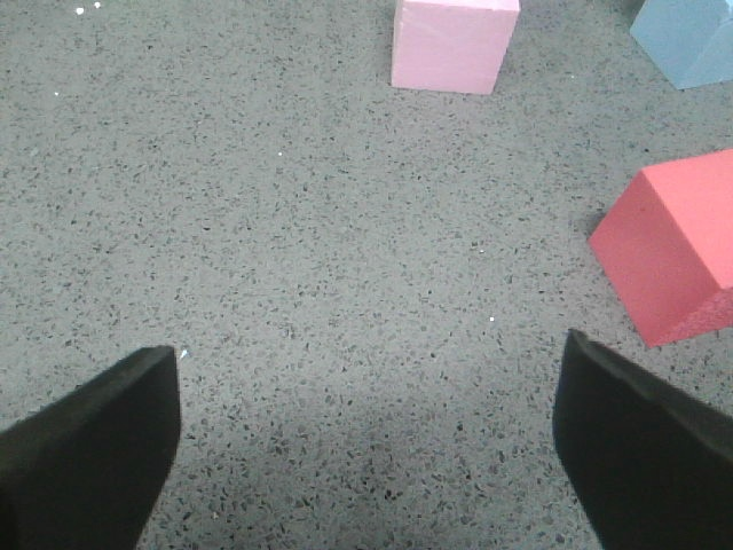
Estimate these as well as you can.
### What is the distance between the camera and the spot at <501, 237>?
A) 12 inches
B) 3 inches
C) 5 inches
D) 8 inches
A

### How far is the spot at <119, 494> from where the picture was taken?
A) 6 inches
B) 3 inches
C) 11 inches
B

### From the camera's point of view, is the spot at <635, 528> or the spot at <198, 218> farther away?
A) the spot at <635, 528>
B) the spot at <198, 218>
B

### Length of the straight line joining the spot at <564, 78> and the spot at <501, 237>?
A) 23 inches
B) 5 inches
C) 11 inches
B

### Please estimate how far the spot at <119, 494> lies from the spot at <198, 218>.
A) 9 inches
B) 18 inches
A

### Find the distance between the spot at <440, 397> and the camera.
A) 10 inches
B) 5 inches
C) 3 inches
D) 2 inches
A

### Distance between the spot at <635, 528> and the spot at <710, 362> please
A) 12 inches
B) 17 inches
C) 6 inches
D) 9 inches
D

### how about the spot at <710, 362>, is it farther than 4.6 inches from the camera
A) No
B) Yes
B

